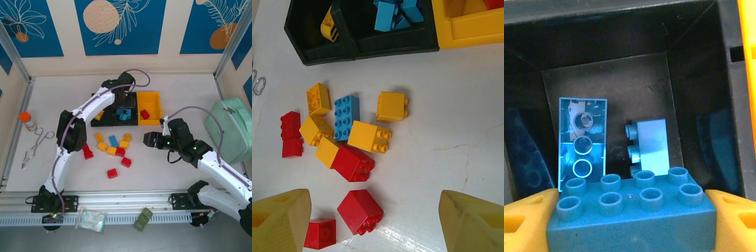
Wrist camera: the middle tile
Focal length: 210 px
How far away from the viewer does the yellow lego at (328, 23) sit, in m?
0.351 m.

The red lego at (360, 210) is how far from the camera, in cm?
23.2 cm.

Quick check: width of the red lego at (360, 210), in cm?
4.3 cm.

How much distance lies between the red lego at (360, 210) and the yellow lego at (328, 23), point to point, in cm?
30.1 cm.

